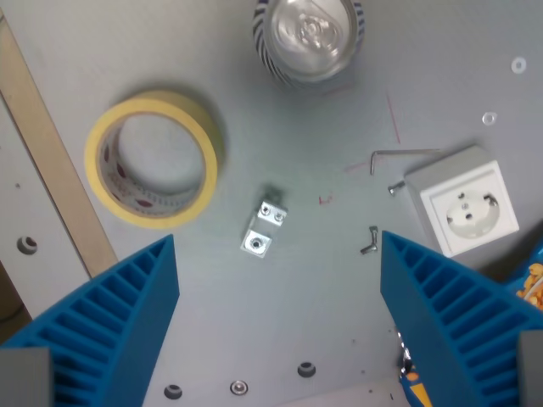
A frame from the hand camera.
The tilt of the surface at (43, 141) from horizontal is 2 deg.
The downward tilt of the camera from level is 71 deg.
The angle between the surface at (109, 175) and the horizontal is 88 deg.
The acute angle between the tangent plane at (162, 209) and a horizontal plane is 87 deg.
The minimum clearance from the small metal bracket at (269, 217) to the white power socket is 100 millimeters.
